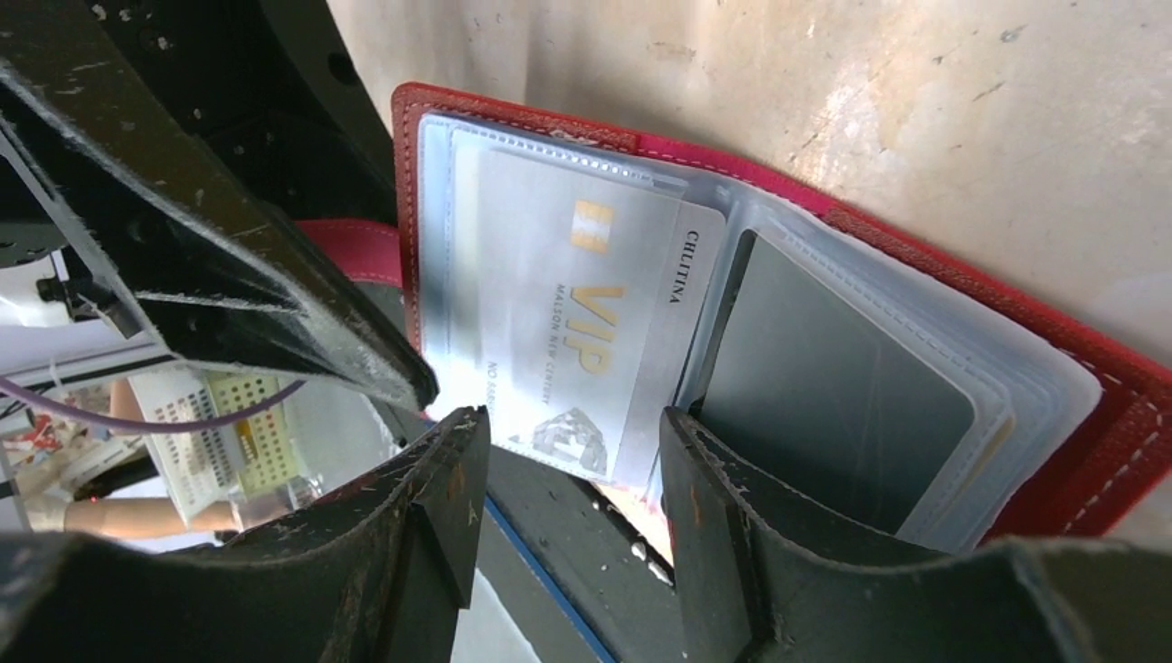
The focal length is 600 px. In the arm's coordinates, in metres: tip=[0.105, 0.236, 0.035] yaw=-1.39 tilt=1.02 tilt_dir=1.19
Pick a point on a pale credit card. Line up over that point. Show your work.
Pale credit card: at (596, 247)
Where the gripper would land: (606, 405)
Error right in the image ~ 0.000 m
Error up in the image ~ 0.042 m
Image right, in the arm's axes = (cos(yaw), sin(yaw)) = (cos(-1.39), sin(-1.39)) = (0.180, -0.984)
Image up, in the arm's axes = (-sin(yaw), cos(yaw)) = (0.984, 0.180)
Move = error right * image right + error up * image up = 0.000 * (0.180, -0.984) + 0.042 * (0.984, 0.180) = (0.041, 0.008) m
Goal = tip + move = (0.105, 0.236) + (0.041, 0.008) = (0.146, 0.244) m
Length of the move = sqrt(0.041**2 + 0.008**2) = 0.042 m
Lined up already (within 0.02 m)? 0.042 >= 0.02, so no
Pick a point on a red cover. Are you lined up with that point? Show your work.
Red cover: at (1109, 466)
Where the gripper would land: (606, 405)
Error right in the image ~ 0.094 m
Error up in the image ~ 0.029 m (measured in the arm's xy plane; from this camera angle, the point appears below the landing spot)
Image right, in the arm's axes = (cos(yaw), sin(yaw)) = (cos(-1.39), sin(-1.39)) = (0.180, -0.984)
Image up, in the arm's axes = (-sin(yaw), cos(yaw)) = (0.984, 0.180)
Move = error right * image right + error up * image up = 0.094 * (0.180, -0.984) + 0.029 * (0.984, 0.180) = (0.045, -0.087) m
Goal = tip + move = (0.105, 0.236) + (0.045, -0.087) = (0.150, 0.149) m
Length of the move = sqrt(0.045**2 + (-0.087)**2) = 0.098 m
Lined up (within 0.02 m)? 0.098 >= 0.02, so no
